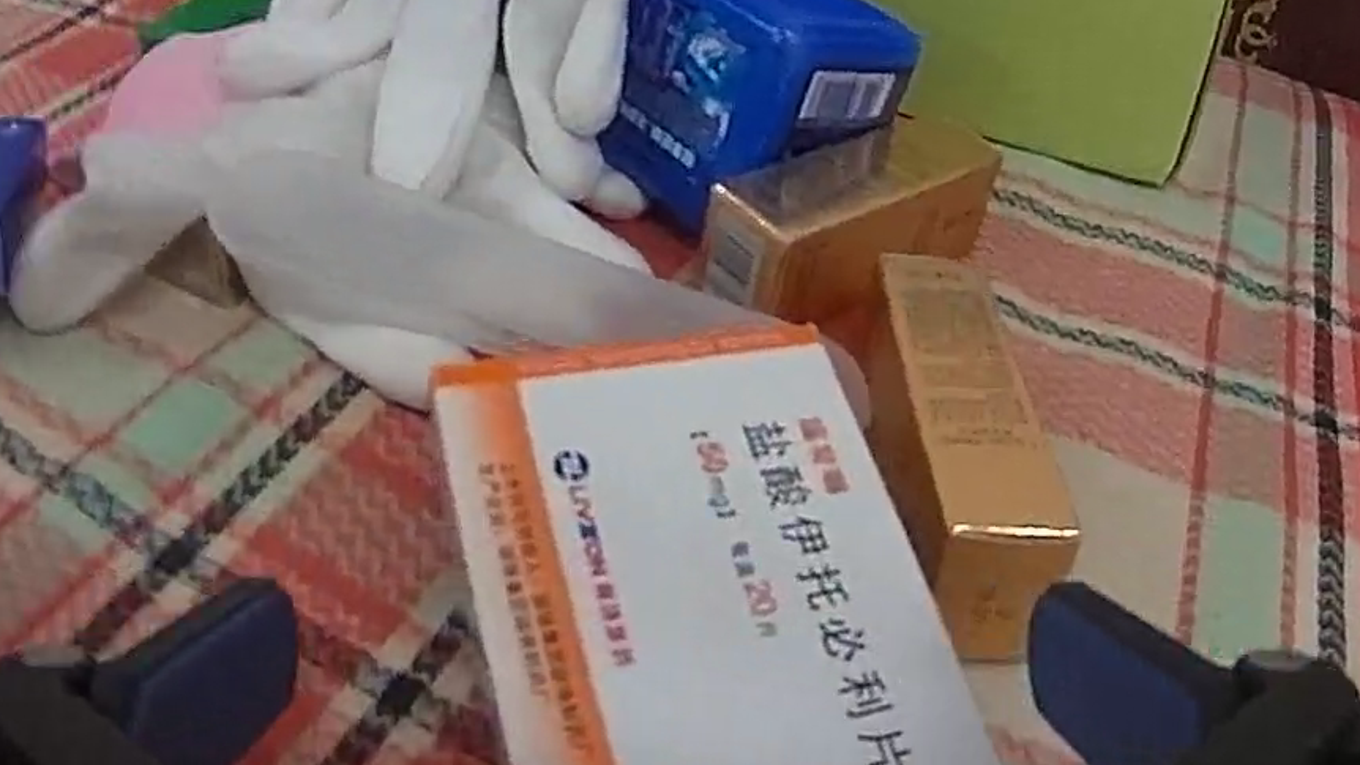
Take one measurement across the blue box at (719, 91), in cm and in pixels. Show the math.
True size ~ 6.2 cm
Endpoints: (625, 71), (878, 126)
Apparent size = sqrt((878 - 625)**2 + (126 - 71)**2) = 259 px
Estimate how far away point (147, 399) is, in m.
0.223
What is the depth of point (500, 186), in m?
0.259
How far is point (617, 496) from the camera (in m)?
0.149
